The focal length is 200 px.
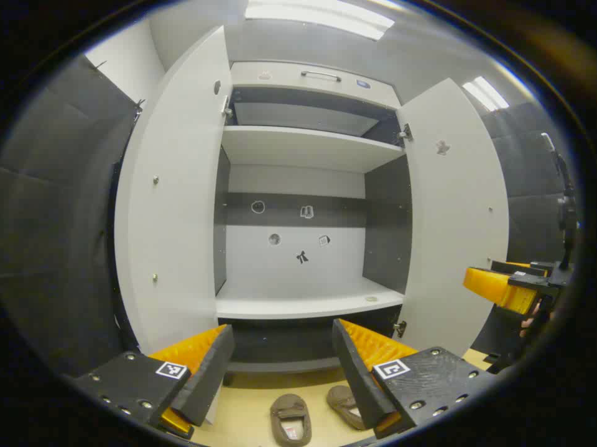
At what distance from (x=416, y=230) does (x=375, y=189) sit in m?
0.247

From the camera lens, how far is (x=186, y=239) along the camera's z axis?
0.225m

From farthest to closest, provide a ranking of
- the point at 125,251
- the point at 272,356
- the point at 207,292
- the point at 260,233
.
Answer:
the point at 260,233, the point at 272,356, the point at 207,292, the point at 125,251

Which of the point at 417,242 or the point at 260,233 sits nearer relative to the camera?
the point at 417,242

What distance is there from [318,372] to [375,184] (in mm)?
685

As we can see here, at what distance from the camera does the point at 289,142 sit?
481 mm

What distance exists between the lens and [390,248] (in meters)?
0.549

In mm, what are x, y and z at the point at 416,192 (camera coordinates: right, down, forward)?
(314, -91, 451)

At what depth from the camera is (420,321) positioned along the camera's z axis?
37.0cm

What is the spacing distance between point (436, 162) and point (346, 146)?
24.9 centimetres

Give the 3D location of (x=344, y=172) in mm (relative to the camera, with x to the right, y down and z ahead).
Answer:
(167, -208, 680)

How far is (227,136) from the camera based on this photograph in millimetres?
428

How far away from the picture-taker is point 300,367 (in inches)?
15.74

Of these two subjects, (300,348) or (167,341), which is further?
(300,348)

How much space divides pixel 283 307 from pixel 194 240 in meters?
0.260

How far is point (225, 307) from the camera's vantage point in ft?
1.226

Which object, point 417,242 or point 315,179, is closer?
point 417,242

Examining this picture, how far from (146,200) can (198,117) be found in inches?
6.95

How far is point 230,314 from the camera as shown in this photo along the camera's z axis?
1.135ft

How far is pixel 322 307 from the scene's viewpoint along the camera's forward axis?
0.404 m

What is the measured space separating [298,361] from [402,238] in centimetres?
48.4

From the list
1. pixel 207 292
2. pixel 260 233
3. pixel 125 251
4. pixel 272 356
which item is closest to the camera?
pixel 125 251

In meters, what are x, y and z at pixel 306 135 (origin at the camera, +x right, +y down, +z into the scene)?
(0.025, -0.247, 0.445)
